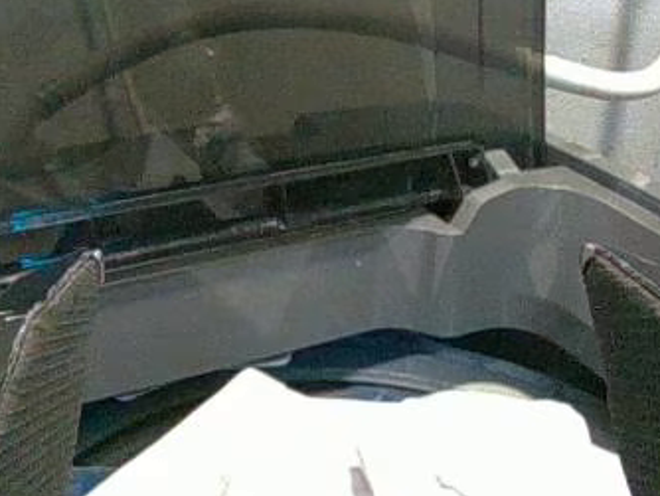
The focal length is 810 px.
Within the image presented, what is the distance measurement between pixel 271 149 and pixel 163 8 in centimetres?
9.8

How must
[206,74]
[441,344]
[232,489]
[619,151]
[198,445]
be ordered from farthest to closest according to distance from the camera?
1. [619,151]
2. [441,344]
3. [206,74]
4. [198,445]
5. [232,489]

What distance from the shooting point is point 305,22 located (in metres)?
0.417

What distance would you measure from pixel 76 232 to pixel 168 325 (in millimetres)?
70

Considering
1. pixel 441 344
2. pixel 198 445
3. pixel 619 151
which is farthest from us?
pixel 619 151

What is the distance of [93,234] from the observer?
405 mm

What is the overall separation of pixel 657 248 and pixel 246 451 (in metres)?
0.230

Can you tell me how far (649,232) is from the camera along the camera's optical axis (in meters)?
0.417

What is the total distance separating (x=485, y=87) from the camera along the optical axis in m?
0.468

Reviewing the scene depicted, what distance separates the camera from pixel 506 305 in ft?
1.563

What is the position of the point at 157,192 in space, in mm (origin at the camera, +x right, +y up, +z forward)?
(-93, 30, 418)

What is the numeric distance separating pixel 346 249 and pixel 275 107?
0.288 feet

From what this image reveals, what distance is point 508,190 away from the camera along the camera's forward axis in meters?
0.454

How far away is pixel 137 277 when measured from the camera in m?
0.403

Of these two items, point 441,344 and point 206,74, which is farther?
point 441,344

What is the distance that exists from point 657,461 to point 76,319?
0.224 feet

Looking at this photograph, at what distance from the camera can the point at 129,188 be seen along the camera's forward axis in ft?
1.360

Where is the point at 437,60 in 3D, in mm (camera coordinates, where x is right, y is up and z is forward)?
(59, 106, 452)

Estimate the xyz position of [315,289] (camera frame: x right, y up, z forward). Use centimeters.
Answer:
(-1.0, -2.2, 45.5)

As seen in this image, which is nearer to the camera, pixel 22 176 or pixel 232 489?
pixel 232 489

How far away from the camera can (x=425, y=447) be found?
26.0 centimetres

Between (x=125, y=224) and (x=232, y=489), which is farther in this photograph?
(x=125, y=224)

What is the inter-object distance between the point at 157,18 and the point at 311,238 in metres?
0.143
